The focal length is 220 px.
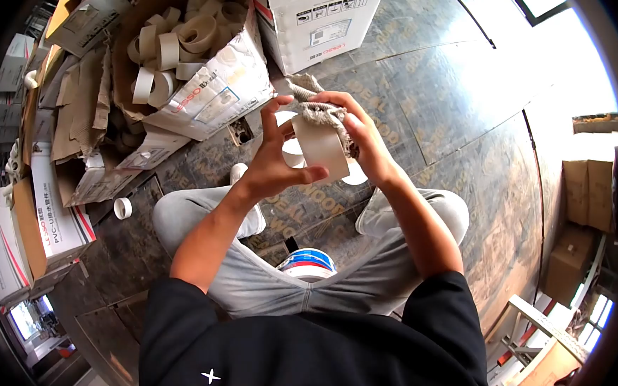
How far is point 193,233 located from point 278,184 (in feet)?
0.543

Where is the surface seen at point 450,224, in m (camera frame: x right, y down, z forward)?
(0.264, 0.058, 0.337)

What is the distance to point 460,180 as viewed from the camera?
81.1cm

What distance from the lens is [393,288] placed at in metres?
0.400

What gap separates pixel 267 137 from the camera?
0.292 metres

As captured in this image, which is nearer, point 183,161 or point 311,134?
point 311,134

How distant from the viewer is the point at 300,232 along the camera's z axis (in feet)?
2.735

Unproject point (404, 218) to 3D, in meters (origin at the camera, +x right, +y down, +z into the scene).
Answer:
(0.147, 0.038, 0.308)

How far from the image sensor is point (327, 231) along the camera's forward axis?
32.61 inches

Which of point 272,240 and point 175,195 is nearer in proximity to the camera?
point 175,195

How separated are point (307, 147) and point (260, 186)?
0.079 m

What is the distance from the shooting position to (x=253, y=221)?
694 mm

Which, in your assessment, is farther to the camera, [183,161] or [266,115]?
[183,161]

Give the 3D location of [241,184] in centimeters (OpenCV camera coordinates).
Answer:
(-9.5, -1.2, 29.6)

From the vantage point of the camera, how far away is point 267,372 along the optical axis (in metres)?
0.178

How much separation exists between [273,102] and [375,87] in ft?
2.141

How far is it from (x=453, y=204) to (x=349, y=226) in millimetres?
512

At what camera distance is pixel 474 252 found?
0.828m

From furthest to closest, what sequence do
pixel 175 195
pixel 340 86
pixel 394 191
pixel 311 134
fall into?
pixel 340 86
pixel 175 195
pixel 394 191
pixel 311 134

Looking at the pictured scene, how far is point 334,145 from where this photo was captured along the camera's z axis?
0.838 feet

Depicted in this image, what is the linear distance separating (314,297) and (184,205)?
0.346 meters

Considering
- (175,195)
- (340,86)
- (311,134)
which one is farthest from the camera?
(340,86)

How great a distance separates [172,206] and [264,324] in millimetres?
265
